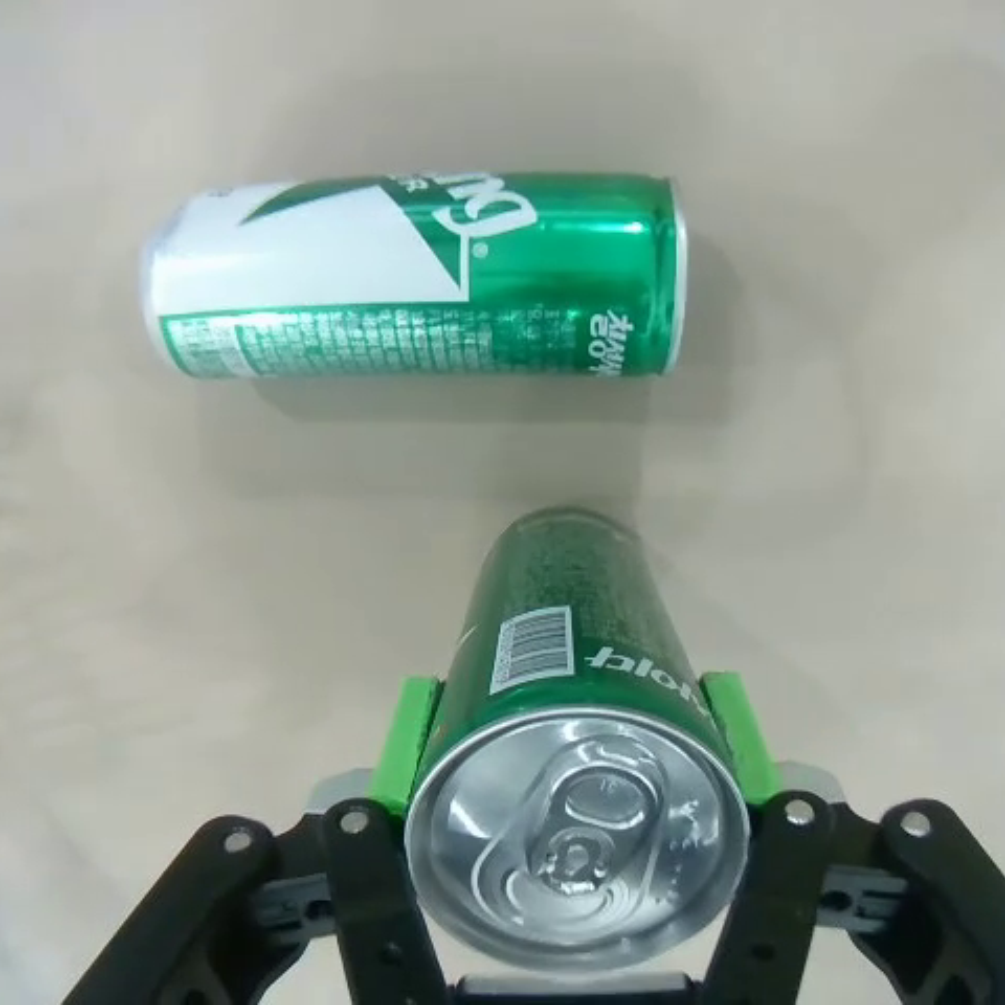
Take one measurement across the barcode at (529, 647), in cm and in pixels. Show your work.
Actual span: about 1.3 cm
Opposite edges: (494, 656), (571, 637)
Span in the image = sqrt((571 - 494)^2 + (656 - 637)^2) = 79 px
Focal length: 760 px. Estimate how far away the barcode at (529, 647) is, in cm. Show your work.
Depth = focal length * actual span / span in the image = 760 * 1.3 / 79 = 12.5 cm
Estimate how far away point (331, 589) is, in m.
0.23
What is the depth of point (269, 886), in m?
0.09
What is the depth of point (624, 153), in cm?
20.0
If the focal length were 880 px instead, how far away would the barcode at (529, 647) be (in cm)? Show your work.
Depth = focal length * actual span / span in the image = 880 * 1.3 / 79 = 14.5 cm
